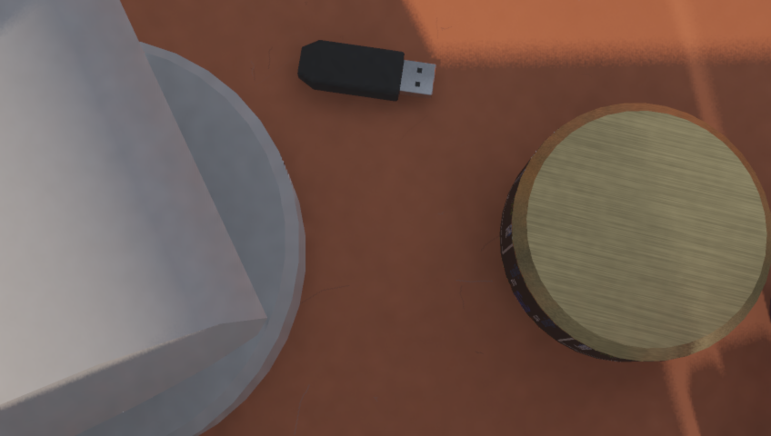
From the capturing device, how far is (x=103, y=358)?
116 millimetres

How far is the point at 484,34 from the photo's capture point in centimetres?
31.3

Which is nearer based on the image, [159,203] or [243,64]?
[159,203]

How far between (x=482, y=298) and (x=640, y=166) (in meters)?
0.071

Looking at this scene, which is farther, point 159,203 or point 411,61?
point 411,61

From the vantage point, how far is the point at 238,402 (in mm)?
274

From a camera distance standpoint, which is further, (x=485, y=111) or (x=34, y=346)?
(x=485, y=111)

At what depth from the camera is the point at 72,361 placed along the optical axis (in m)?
0.114

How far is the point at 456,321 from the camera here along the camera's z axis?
11.60 inches

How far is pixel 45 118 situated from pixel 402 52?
189 millimetres

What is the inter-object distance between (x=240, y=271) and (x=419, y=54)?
0.573 ft

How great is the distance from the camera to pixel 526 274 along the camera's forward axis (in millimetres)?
266

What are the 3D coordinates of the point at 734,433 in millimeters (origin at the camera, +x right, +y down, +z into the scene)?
(121, 75, 289)

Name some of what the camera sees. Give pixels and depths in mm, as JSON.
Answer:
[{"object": "USB stick", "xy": [364, 71], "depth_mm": 300}]

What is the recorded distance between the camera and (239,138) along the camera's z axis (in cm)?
26.9

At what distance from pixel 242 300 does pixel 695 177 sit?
175mm

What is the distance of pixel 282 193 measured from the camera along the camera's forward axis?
0.267 meters

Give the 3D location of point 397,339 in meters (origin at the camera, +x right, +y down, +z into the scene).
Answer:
(0.004, 0.043, 0.293)
